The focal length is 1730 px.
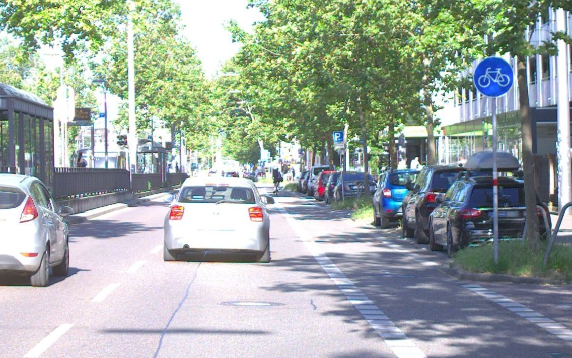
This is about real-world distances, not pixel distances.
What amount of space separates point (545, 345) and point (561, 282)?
8592 mm

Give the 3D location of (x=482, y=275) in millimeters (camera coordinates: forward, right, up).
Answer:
(24900, 2836, -1375)

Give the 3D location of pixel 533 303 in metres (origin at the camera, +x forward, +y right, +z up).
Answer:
(19.90, 2.85, -1.42)

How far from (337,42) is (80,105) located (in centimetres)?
1310

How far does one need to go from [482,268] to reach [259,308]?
7.15 metres

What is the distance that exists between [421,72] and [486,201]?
1974 centimetres

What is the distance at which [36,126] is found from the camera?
41915mm

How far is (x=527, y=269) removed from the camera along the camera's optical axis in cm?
2467

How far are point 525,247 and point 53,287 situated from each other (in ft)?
25.5

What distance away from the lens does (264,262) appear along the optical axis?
26690 millimetres

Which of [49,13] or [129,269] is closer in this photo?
[129,269]

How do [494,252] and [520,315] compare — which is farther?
[494,252]

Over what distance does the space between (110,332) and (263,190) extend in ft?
40.2

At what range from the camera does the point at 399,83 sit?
48.6 meters

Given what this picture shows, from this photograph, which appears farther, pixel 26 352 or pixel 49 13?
pixel 49 13

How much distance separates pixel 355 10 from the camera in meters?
45.5

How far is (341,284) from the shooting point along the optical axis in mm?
22806

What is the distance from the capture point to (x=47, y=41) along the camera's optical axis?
5983 centimetres

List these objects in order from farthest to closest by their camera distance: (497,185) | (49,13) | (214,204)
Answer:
(49,13), (497,185), (214,204)

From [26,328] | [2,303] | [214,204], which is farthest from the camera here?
[214,204]

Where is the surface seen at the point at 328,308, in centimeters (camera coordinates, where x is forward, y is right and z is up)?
(1878, 46, -140)

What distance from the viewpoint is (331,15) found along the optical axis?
4963 cm

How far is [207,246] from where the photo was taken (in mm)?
28213
